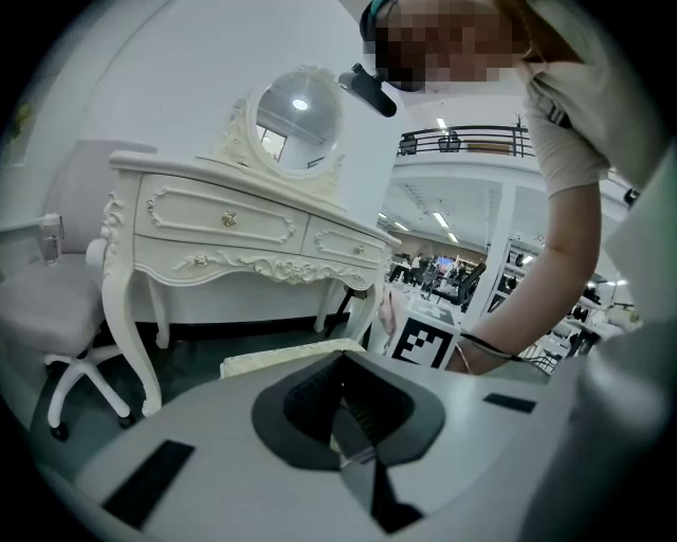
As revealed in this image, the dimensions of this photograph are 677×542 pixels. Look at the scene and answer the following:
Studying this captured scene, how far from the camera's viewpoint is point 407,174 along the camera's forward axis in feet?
9.178

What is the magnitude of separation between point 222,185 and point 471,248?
6863mm

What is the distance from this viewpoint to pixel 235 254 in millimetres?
325

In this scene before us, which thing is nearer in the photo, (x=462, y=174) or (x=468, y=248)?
(x=462, y=174)

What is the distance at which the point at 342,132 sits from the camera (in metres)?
0.755

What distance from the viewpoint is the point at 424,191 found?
10.997 ft

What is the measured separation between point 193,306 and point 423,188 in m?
4.311

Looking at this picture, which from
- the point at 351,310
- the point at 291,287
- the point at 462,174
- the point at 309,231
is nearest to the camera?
the point at 309,231

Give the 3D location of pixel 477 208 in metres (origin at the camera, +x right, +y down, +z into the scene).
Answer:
(3.186, -1.439, 2.846)

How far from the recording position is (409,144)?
2908 millimetres

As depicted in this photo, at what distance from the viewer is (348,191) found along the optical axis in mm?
923

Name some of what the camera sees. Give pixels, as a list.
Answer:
- round framed mirror (298, 115)
- plain white wall (159, 64)

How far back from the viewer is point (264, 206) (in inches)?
13.05

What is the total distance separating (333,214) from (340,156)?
60.9 cm

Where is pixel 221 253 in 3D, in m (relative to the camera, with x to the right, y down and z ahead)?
(-0.254, -0.037, 0.300)

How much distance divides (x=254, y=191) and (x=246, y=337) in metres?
0.858

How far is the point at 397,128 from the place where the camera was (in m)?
1.035

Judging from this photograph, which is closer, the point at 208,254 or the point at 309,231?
the point at 208,254
